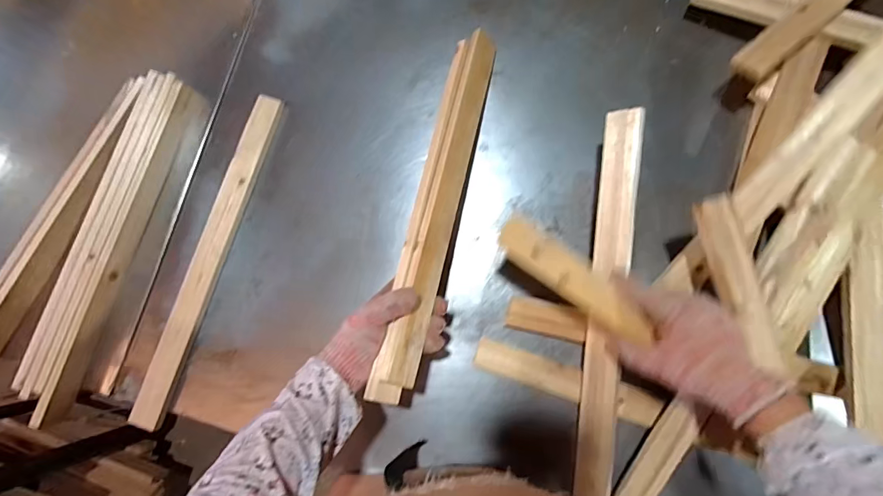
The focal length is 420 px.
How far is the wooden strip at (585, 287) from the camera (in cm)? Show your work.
Edge pixels: (501, 226), (654, 338)
True size: about 20.8 cm
Size in pixels = sqrt((654 - 501)^2 + (338 - 226)^2) = 190 px
Depth = focal length * true size / size in pixels = 420 * 20.8 / 190 = 46.0 cm
